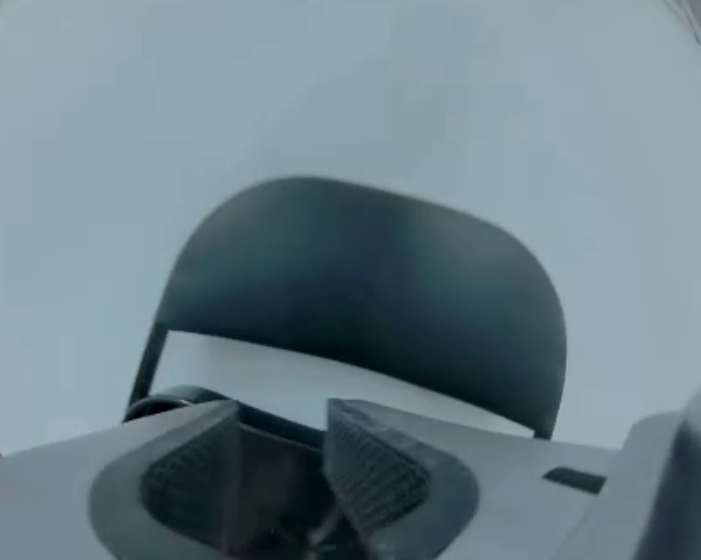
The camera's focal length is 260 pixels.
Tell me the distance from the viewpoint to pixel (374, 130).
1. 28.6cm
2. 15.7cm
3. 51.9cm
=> 1
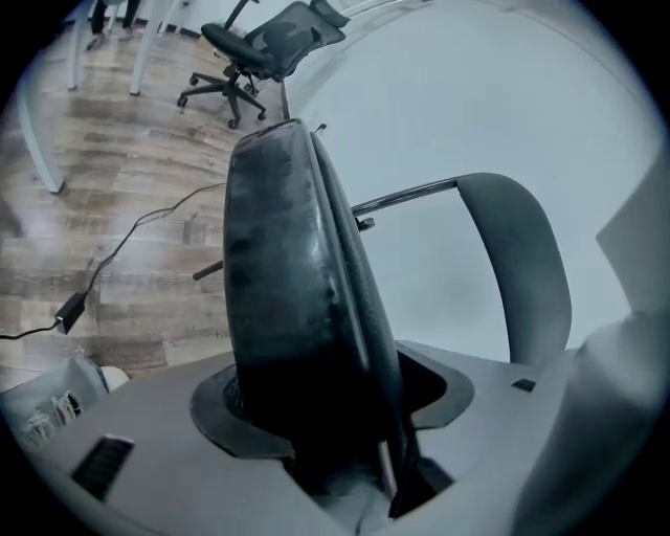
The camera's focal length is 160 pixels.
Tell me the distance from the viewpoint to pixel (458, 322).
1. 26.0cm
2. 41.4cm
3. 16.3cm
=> 2
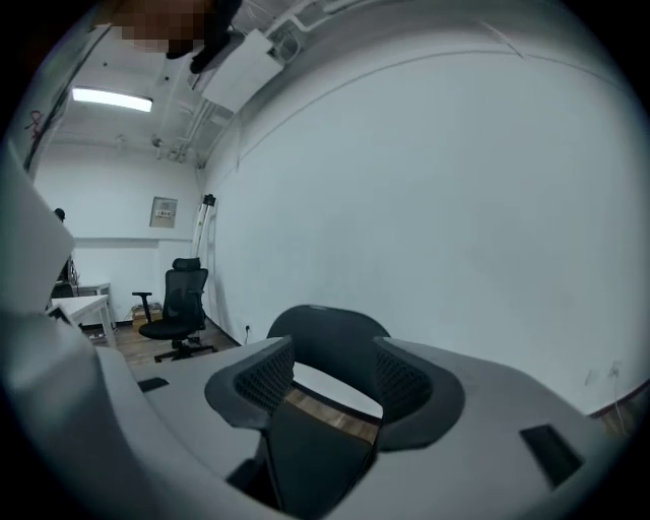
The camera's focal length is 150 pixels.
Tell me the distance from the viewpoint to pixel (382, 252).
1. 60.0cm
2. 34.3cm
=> 1
